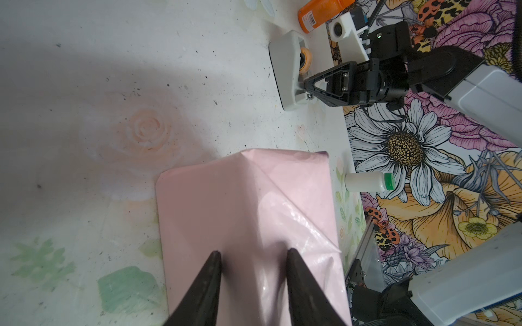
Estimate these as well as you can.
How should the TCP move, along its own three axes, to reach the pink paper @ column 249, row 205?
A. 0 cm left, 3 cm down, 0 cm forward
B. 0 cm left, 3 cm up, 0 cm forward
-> B.
